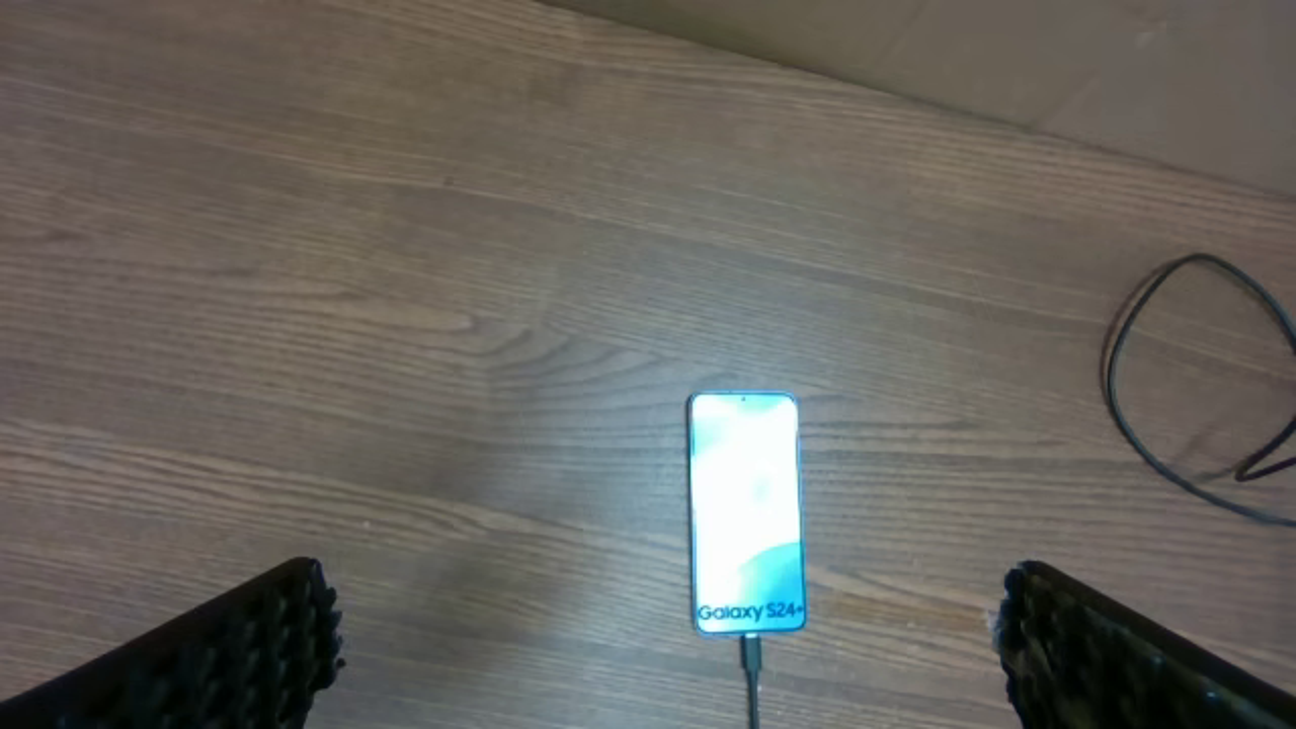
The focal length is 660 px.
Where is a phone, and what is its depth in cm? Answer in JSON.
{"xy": [744, 452], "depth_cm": 44.7}
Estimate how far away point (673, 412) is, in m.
0.454
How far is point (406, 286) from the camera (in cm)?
44.5
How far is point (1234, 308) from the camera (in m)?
0.537
